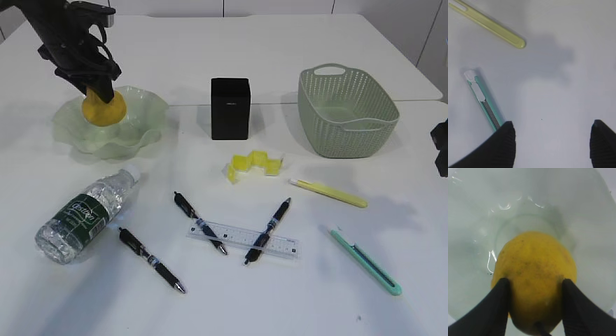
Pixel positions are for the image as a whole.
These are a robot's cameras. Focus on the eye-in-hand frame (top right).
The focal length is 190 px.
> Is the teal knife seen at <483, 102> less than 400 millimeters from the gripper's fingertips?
yep
